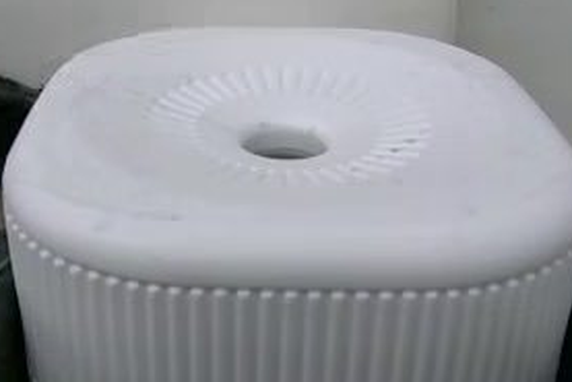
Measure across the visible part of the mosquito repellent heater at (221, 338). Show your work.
Actual size ≈ 4.9 cm
Edges: (25, 338), (564, 338)
Size in pixels = 564 - 25 = 539 px
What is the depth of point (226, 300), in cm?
6.4
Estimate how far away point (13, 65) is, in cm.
12.7
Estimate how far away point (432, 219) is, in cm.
6.6
